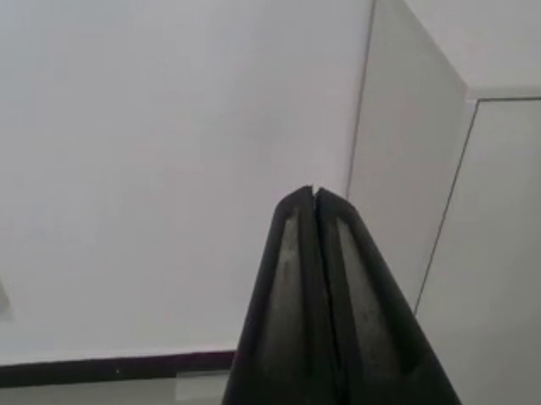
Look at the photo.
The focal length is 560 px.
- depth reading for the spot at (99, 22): 59.2 centimetres
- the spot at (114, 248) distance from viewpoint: 79.4 centimetres
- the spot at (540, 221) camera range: 45.3 centimetres
